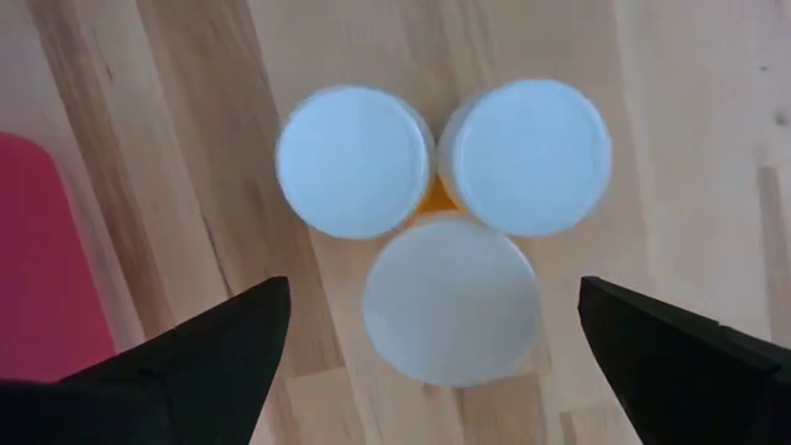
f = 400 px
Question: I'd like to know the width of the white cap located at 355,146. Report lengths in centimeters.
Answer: 3.6

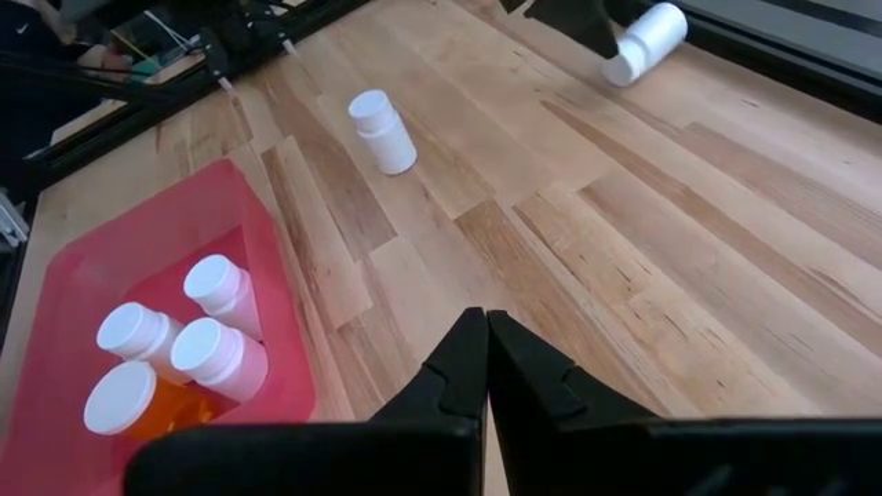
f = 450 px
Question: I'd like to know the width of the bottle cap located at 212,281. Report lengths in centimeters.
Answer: 3.4

